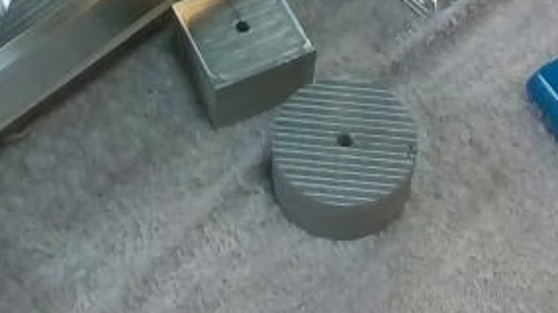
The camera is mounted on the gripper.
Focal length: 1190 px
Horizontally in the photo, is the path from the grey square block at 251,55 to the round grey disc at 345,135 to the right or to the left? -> right
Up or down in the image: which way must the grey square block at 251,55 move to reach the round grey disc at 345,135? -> down
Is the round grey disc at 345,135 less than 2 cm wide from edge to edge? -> no
